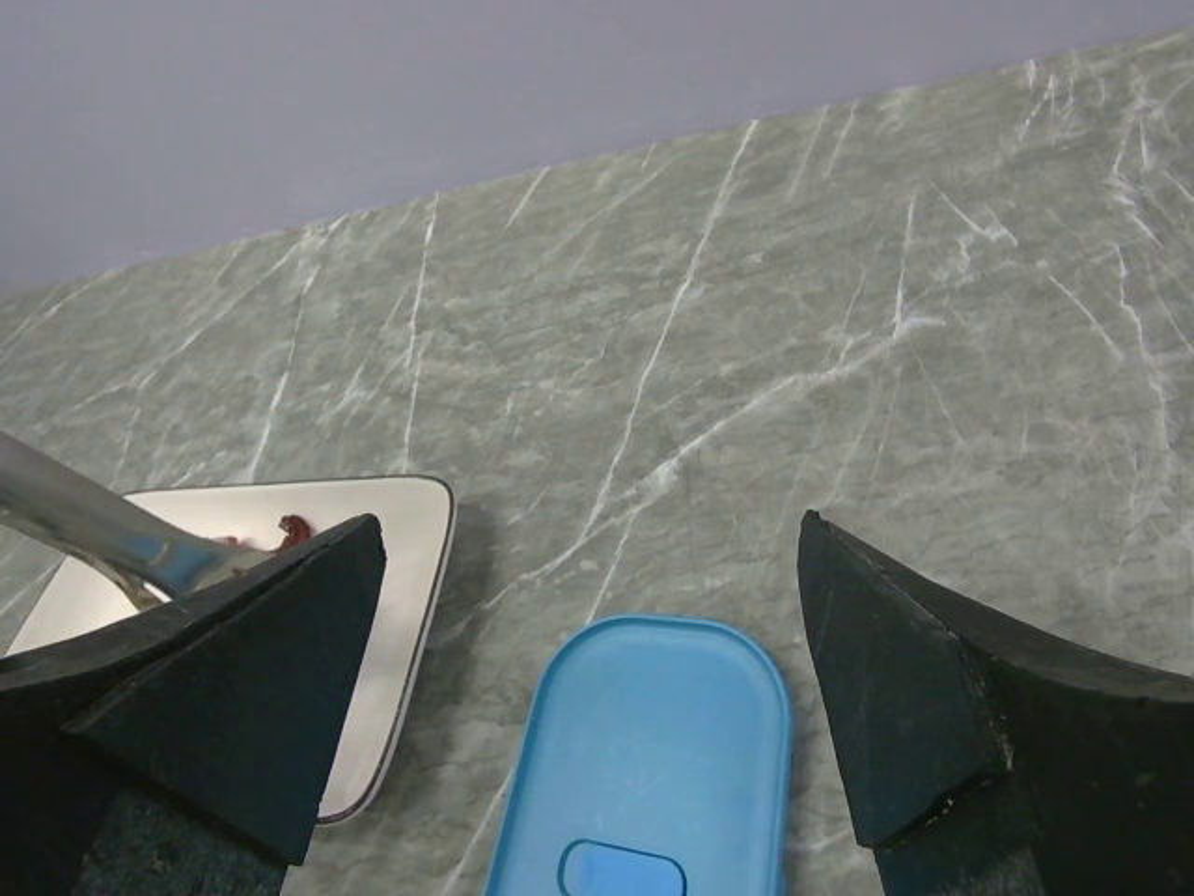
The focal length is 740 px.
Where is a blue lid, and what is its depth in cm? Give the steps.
Pixel: (648, 792)
Endpoints: (521, 756), (790, 756)
Span in pixels = 790 - 521 = 269 px
Real span ≈ 10.4 cm
Depth = focal length × real span / span in pixels = 740 × 10.4 / 269 = 28.6 cm
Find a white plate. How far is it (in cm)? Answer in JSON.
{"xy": [81, 602], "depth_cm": 40.1}
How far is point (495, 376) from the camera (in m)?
0.423
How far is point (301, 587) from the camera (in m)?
0.111
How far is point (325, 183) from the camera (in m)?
0.573
